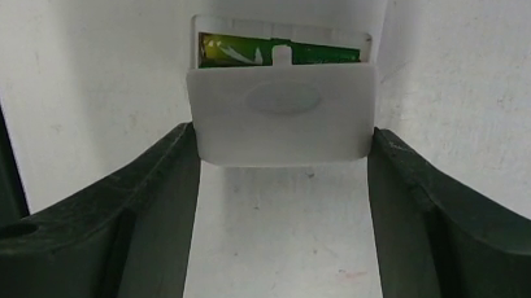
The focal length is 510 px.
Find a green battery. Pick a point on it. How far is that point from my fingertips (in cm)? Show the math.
Where the fingertips would meet: pixel (283, 139), depth ≈ 14.9 cm
Green battery: pixel (222, 51), depth ≈ 13.7 cm
Forward = object depth - fingertip depth = 13.7 - 14.9 = -1.2 cm
Right of the fingertips ≈ -1.6 cm
Down from the fingertips ≈ -2.5 cm
Total distance = √(forward² + right² + down²) = √((-1.2)² + (-1.6)² + (-2.5)²) = 3.2 cm
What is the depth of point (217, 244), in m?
0.197
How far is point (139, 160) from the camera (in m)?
0.113
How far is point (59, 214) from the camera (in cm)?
8.2
